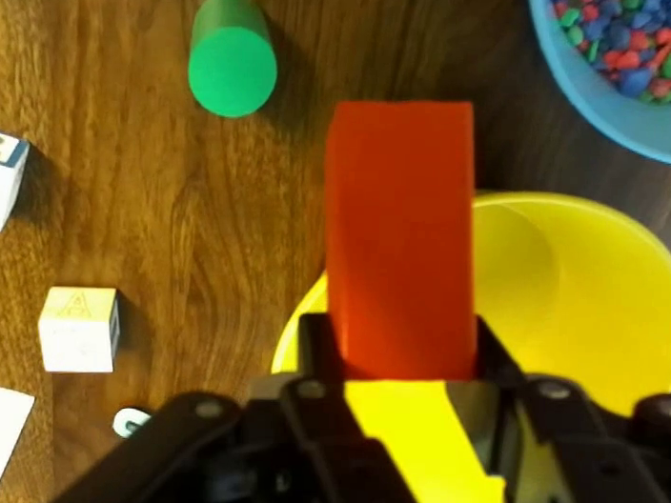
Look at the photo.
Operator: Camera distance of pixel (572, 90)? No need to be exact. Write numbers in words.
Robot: Nine inches.
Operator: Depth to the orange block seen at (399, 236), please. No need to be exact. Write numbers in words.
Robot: Six inches.
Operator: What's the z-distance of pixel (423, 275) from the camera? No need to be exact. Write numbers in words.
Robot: Six inches.
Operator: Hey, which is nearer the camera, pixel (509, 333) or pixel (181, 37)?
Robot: Pixel (181, 37).
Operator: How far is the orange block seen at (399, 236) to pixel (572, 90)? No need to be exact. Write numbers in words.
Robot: Five inches.
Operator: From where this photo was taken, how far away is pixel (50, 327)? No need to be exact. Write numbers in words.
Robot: Twelve inches.
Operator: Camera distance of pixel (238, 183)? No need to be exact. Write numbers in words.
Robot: Twelve inches.
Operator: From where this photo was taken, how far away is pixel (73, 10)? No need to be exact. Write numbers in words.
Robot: Ten inches.
